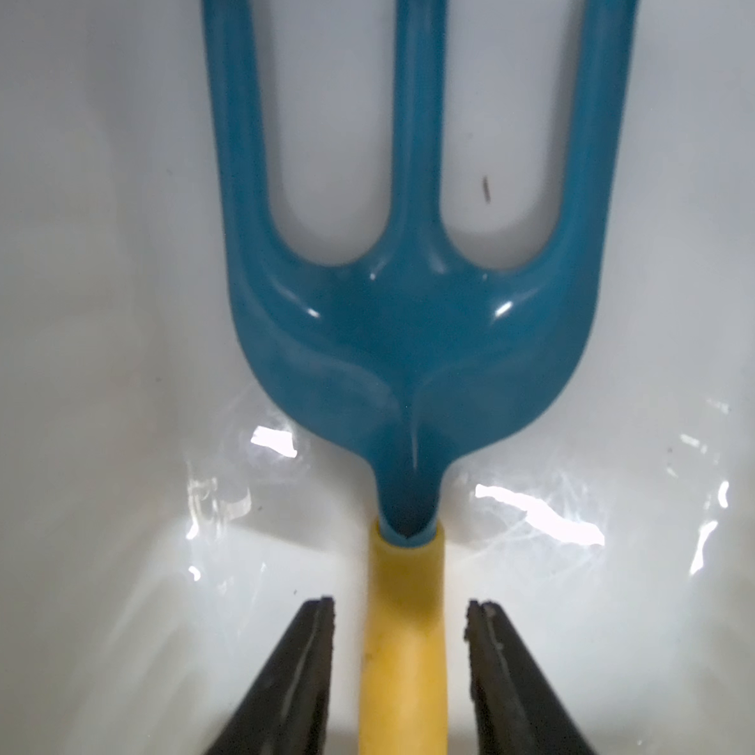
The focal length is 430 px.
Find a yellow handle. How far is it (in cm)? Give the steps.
Position in the image: (402, 697)
Endpoints: (365, 639), (443, 639)
Size in the image = 443 - 365 = 78 px
Physical size ~ 1.9 cm
Distance from the camera = focal length * physical size / size in the image = 430 * 1.9 / 78 = 10.5 cm
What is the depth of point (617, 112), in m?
0.08
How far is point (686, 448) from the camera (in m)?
0.10
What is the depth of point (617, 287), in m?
0.09
